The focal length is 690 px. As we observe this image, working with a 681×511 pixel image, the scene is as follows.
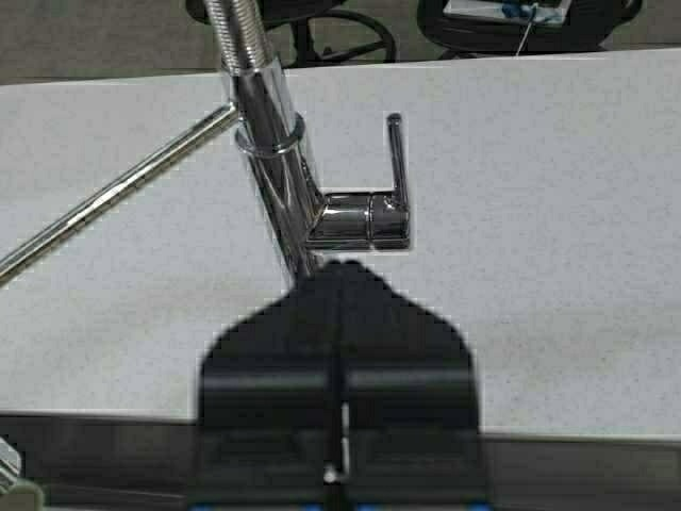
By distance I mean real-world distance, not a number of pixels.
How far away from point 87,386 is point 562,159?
0.50m

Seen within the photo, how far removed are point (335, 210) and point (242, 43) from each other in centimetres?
12.6

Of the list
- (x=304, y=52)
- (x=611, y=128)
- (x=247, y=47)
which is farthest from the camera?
(x=304, y=52)

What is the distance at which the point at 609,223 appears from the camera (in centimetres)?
63.4

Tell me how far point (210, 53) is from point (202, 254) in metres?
1.65

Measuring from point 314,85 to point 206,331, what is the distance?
0.36 m

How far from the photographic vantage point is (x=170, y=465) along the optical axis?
1.990 feet

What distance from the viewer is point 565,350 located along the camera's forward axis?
21.82 inches

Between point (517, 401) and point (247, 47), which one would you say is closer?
point (247, 47)

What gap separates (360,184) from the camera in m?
0.71

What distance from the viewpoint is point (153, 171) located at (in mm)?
330

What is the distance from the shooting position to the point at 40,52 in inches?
91.51

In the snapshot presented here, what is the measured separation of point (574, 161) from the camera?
0.69 metres

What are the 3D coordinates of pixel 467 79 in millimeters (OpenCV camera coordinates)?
(116, -189, 804)

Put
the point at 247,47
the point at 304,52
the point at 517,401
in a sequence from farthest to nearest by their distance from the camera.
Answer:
the point at 304,52, the point at 517,401, the point at 247,47

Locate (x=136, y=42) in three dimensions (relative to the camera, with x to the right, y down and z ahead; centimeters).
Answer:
(-78.0, -66.6, 228.8)

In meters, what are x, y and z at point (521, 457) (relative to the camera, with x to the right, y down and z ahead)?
(0.119, 0.170, 0.533)

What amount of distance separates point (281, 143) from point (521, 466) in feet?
1.10

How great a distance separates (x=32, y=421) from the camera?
59.5 centimetres

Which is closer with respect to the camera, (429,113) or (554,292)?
(554,292)

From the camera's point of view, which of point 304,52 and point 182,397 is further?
point 304,52

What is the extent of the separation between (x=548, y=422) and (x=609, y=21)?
3.584ft

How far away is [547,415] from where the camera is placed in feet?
1.71
